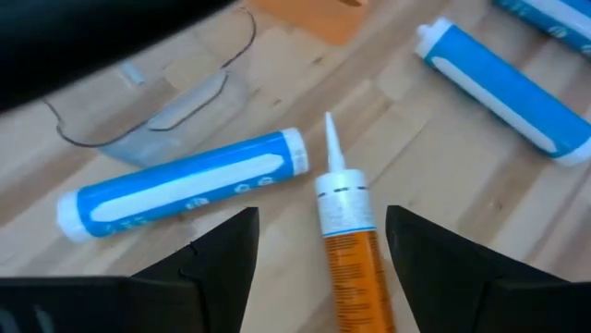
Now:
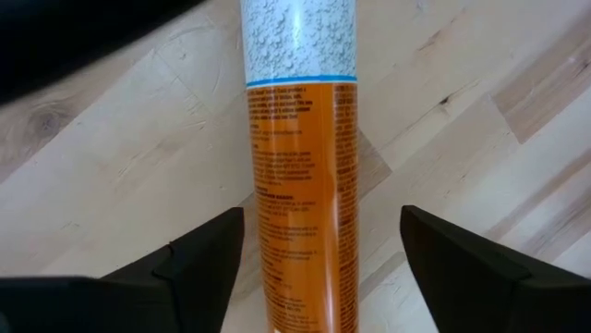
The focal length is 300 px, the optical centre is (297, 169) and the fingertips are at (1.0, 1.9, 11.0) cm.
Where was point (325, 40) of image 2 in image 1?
[359, 212]
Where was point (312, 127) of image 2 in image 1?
[360, 251]
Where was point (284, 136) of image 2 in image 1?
[347, 257]
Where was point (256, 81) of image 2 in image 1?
[330, 233]
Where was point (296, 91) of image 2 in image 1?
[349, 235]
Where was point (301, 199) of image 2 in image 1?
[360, 288]
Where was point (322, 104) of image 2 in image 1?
[363, 240]
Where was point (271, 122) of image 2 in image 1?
[339, 251]
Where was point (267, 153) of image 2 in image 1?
[339, 266]
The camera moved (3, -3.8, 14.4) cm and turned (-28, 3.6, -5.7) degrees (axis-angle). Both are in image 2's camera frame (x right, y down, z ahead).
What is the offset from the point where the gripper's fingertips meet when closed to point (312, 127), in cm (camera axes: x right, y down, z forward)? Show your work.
In image 1: (360, 251)
Lens distortion: small
Corrected for the turn = (360, 251) rotated by (28, -3.6, 5.7) degrees = (339, 106)
Disparity in x = 339 - 312 = 27 px
Pixels from centre = 339 - 297 = 42 px
Depth = (focal length * move right - pixels from centre * move ahead) / disparity = (300 * 3 - 42 * 14.4) / 27 = (900 - 604.8) / 27 = 295.2 / 27 = 10.9 cm
Right of the camera = (x - centre x) * depth / focal length = (312 - 297) * 10.9 / 300 = 0.5 cm
Down from the camera = (y - centre y) * depth / focal length = (127 - 169) * 10.9 / 300 = -1.5 cm
From the fingertips = (right, down, depth) - fingertips = (0.5, -1.5, 10.9) - (1.0, 1.9, 11.0) = (-0.5, -3.4, -0.1) cm
Between the fingers? no
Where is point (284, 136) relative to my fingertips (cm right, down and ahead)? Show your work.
In image 1: (347, 257)
Lens distortion: small
Corrected for the turn = (347, 257) rotated by (28, -3.6, 5.7) degrees = (325, 111)
Disparity in x = 325 - 284 = 41 px
Pixels from centre = 325 - 297 = 28 px
Depth = (focal length * move right - pixels from centre * move ahead) / disparity = (300 * 3 - 28 * 14.4) / 41 = (900 - 403.2) / 41 = 496.8 / 41 = 12.1 cm
Right of the camera = (x - centre x) * depth / focal length = (284 - 297) * 12.1 / 300 = -0.5 cm
Down from the camera = (y - centre y) * depth / focal length = (136 - 169) * 12.1 / 300 = -1.3 cm
From the fingertips = (right, down, depth) - fingertips = (-0.5, -1.3, 12.1) - (1.0, 1.9, 11.0) = (-1.5, -3.2, 1.1) cm
Between the fingers? no
